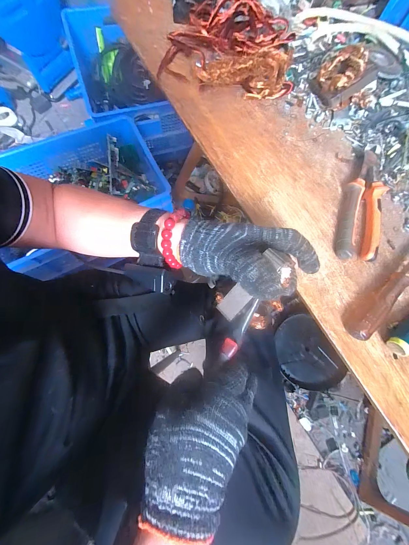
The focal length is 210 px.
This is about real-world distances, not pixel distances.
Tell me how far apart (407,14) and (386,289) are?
54.1 cm

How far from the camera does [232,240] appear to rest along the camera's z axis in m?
0.214

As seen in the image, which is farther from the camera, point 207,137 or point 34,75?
point 34,75

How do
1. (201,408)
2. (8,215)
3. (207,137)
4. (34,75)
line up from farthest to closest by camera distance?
(34,75) > (207,137) > (8,215) > (201,408)

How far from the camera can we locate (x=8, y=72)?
3.695 ft

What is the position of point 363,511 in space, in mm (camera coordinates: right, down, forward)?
(636, 958, 853)

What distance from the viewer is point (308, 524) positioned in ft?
2.634

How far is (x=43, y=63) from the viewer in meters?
1.061

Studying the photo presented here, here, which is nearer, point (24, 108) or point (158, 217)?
point (158, 217)

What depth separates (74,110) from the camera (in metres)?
1.193

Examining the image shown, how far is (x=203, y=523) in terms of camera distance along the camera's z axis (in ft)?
0.505

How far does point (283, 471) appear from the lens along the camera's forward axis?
27.6 cm

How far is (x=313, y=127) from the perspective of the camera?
38.5 cm

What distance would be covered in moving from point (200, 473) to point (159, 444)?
0.123ft

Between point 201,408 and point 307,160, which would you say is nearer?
point 201,408

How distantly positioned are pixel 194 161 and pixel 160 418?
116.1 cm

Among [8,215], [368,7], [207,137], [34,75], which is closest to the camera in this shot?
[8,215]

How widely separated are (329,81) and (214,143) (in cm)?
21.6

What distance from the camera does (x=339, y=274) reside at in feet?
1.054

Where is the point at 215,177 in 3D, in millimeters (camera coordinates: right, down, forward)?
(56, -508, 1137)

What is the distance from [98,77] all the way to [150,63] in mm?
894

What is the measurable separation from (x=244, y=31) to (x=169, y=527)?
66.1 cm

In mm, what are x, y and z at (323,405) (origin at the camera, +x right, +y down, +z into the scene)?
(528, 590, 945)
